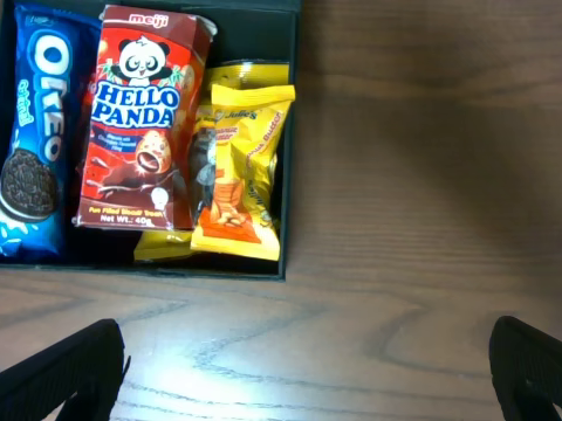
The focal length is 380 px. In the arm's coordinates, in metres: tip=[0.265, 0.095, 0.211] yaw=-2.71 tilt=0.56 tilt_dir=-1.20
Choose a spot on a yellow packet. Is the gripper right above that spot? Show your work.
Yellow packet: pixel (235, 232)
Spot straight below the gripper: (291, 287)
Offset right in the image ≈ -0.036 m
Offset up in the image ≈ 0.039 m
Image right, in the arm's axes = (cos(yaw), sin(yaw)) = (cos(-2.71), sin(-2.71)) = (-0.908, -0.418)
Image up, in the arm's axes = (-sin(yaw), cos(yaw)) = (0.418, -0.908)
Move = offset right × image right + offset up × image up = -0.036 × (-0.908, -0.418) + 0.039 × (0.418, -0.908) = (0.049, -0.020) m
Target = tip + move = (0.265, 0.095) + (0.049, -0.020) = (0.314, 0.075) m
Distance to move = √(0.049² + (-0.020)²) = 0.053 m
Lined up (within 0.02 m)? 0.053 ≥ 0.02, so no
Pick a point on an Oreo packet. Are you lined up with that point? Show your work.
Oreo packet: pixel (59, 34)
Spot straight below the gripper: (291, 287)
Offset right in the image ≈ -0.156 m
Offset up in the image ≈ 0.169 m
Image right, in the arm's axes = (cos(yaw), sin(yaw)) = (cos(-2.71), sin(-2.71)) = (-0.908, -0.418)
Image up, in the arm's axes = (-sin(yaw), cos(yaw)) = (0.418, -0.908)
Move = offset right × image right + offset up × image up = -0.156 × (-0.908, -0.418) + 0.169 × (0.418, -0.908) = (0.212, -0.088) m
Target = tip + move = (0.265, 0.095) + (0.212, -0.088) = (0.477, 0.007) m
Distance to move = √(0.212² + (-0.088)²) = 0.230 m
Lined up (within 0.02 m)? 0.230 ≥ 0.02, so no
